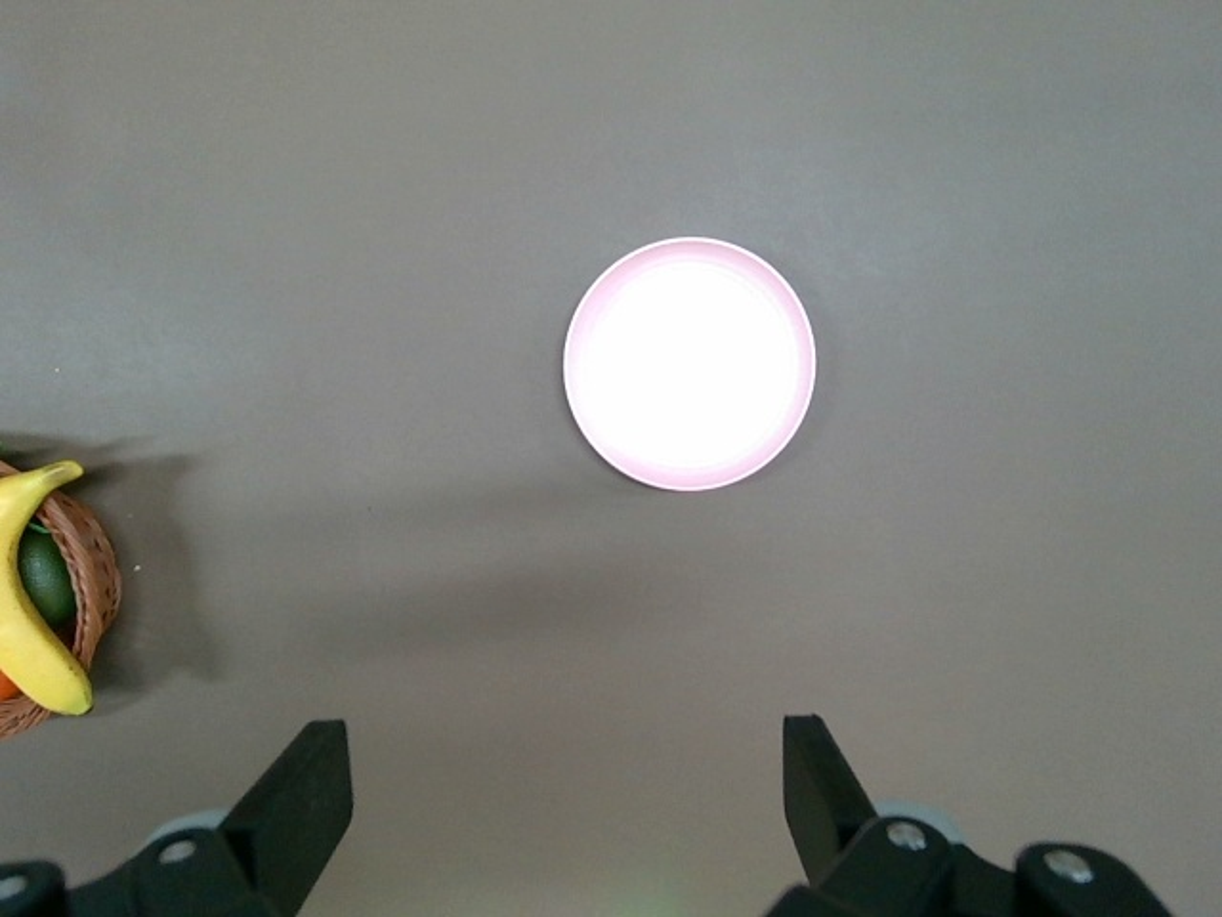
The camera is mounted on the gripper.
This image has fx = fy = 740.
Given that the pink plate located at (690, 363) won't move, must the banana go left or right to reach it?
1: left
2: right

2

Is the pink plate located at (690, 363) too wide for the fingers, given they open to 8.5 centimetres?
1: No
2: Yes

2

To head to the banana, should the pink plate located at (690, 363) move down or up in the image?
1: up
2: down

2

